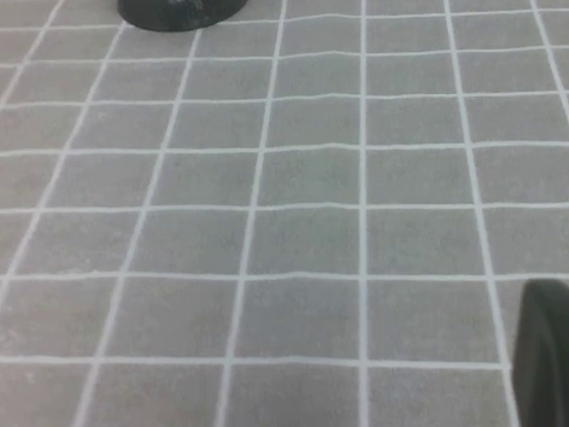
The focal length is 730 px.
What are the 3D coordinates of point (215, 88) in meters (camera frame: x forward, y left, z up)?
(0.387, 0.037, 0.067)

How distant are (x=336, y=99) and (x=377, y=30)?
0.068 m

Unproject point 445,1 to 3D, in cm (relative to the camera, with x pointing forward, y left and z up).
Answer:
(42.7, -9.5, 12.5)

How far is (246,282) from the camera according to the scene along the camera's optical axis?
0.289m

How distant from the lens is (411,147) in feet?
1.105

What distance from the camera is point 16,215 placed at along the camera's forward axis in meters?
0.332

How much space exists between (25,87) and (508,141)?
0.258 metres

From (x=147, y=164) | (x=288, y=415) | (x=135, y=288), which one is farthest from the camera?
(x=147, y=164)

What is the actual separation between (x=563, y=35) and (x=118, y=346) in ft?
0.926

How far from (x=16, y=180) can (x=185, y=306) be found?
122 millimetres

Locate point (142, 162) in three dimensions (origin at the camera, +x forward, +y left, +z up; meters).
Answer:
(0.349, 0.068, 0.025)

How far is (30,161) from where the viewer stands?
359 millimetres

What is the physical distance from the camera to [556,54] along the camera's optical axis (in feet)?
1.241

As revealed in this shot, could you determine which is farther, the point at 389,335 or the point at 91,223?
the point at 91,223

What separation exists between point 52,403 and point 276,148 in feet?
0.497

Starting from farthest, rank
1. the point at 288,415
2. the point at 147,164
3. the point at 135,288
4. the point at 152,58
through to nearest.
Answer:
the point at 152,58, the point at 147,164, the point at 135,288, the point at 288,415

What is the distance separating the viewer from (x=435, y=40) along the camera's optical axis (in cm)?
39.9

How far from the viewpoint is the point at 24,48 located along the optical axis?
435 millimetres

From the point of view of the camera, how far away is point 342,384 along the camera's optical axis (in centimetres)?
25.3

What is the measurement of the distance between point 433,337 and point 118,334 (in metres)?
0.117

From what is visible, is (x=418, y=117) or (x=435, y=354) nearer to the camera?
(x=435, y=354)

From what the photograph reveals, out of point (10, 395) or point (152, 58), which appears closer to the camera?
point (10, 395)

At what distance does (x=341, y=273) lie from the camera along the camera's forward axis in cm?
28.8
